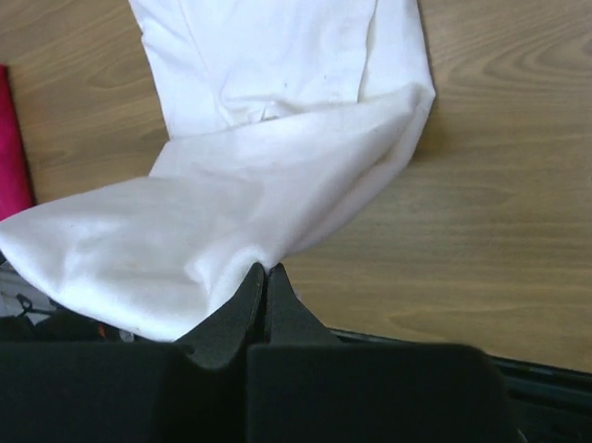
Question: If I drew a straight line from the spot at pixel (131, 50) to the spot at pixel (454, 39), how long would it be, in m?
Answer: 0.291 m

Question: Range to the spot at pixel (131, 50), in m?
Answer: 0.382 m

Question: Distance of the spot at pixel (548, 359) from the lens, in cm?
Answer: 26.5 cm

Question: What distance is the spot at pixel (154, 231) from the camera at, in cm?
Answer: 23.9 cm

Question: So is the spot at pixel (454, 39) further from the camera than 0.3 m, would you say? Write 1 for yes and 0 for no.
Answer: 0

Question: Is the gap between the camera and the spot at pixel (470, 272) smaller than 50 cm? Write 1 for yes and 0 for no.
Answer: 1

